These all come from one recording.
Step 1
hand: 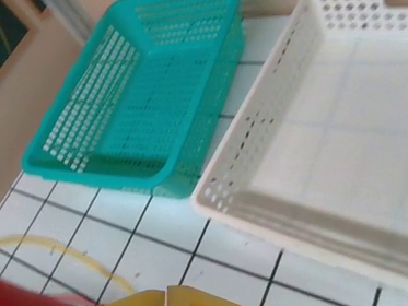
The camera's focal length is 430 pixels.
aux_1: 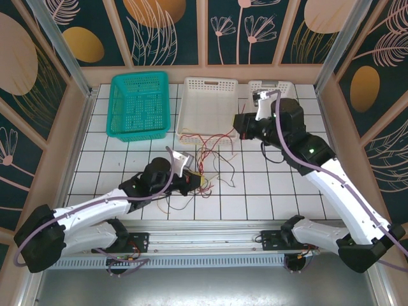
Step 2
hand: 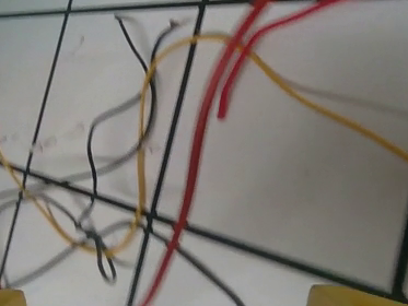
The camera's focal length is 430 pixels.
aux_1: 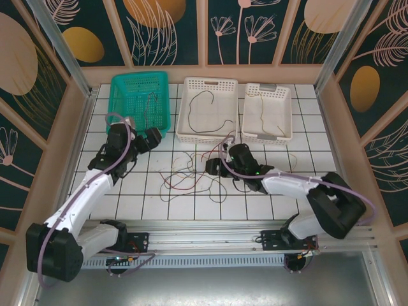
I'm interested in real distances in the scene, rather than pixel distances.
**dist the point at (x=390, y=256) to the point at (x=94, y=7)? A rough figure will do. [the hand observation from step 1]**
about 714 mm

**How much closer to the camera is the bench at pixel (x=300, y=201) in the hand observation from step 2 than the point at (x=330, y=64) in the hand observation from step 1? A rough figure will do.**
430 mm

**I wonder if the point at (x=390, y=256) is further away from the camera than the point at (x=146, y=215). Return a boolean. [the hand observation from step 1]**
false

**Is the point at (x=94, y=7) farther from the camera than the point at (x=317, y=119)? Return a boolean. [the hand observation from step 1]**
true

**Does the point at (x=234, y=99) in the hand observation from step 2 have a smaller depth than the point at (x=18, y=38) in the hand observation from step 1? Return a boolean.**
true

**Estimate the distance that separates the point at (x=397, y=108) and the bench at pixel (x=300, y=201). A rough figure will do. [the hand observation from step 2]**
about 45 mm

